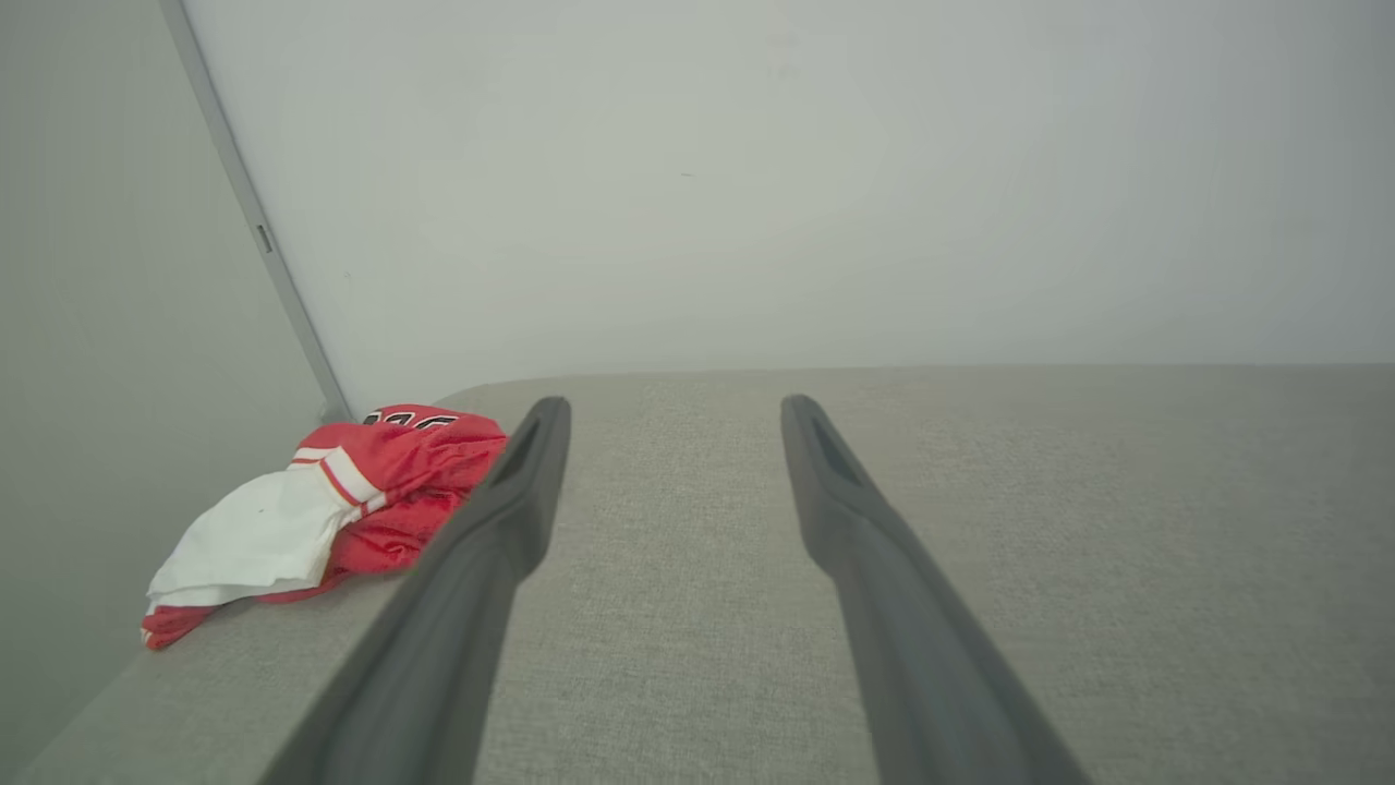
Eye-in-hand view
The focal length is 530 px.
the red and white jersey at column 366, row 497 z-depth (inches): 11.5
